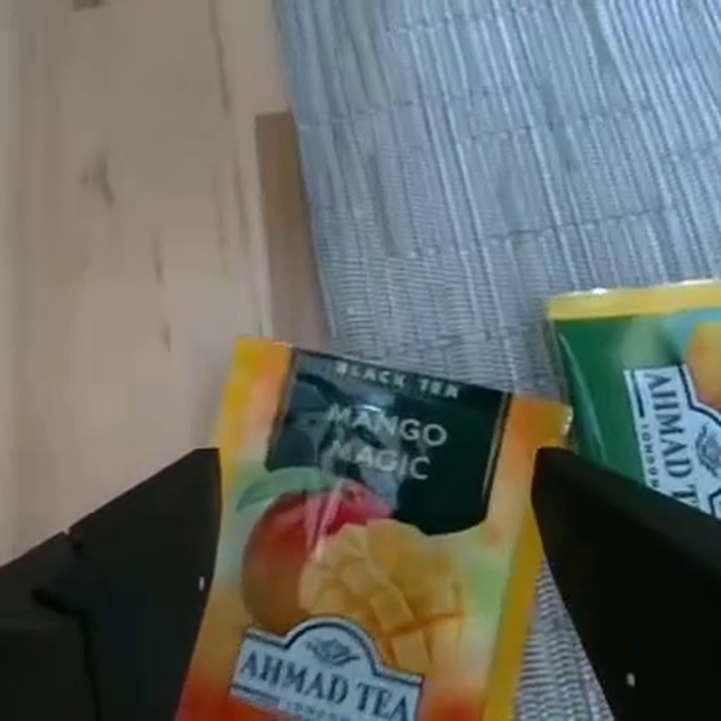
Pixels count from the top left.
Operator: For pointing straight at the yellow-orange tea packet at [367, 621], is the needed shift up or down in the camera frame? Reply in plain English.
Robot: Down from the camera's view.
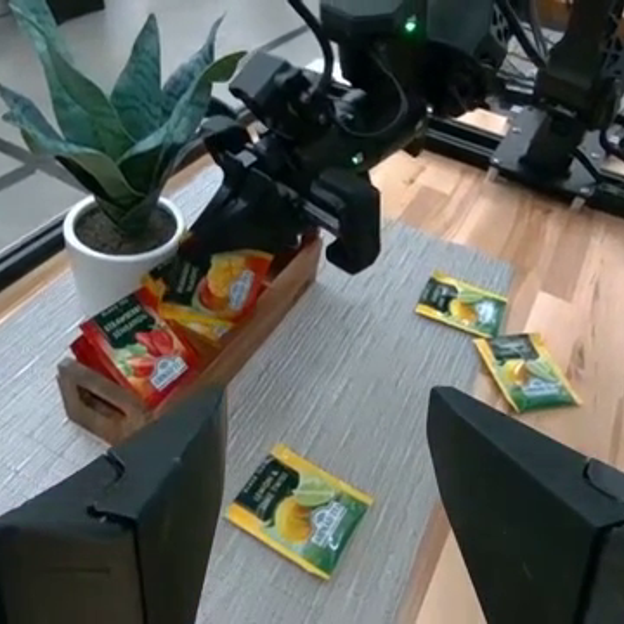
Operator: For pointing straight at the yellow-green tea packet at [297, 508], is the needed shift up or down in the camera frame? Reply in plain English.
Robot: Down from the camera's view.
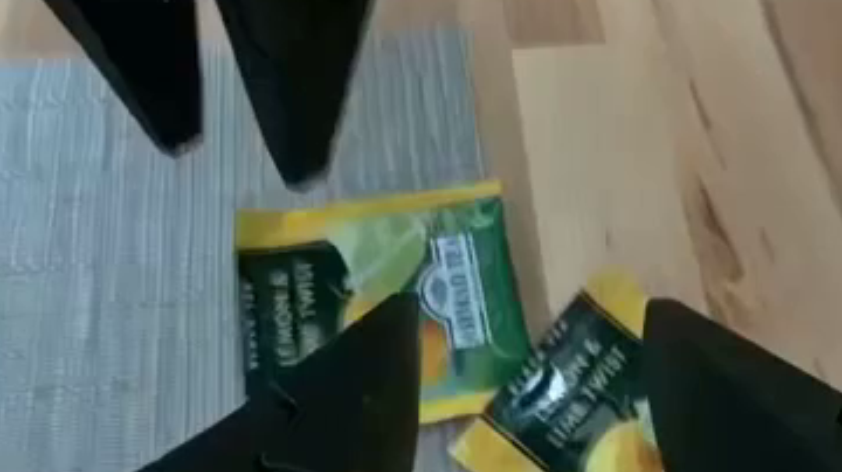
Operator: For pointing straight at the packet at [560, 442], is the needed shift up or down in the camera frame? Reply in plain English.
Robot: Down from the camera's view.
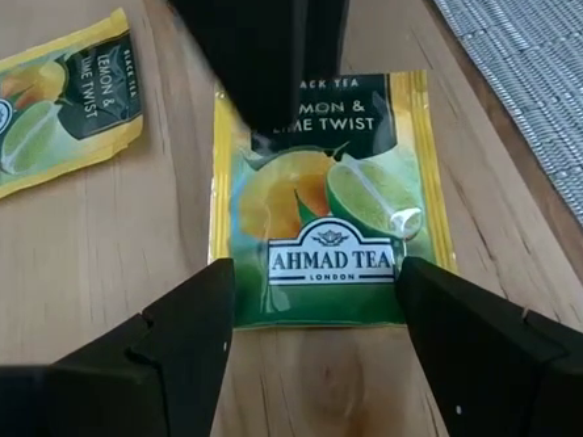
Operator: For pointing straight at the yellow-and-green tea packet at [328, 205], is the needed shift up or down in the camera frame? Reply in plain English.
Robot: Up from the camera's view.
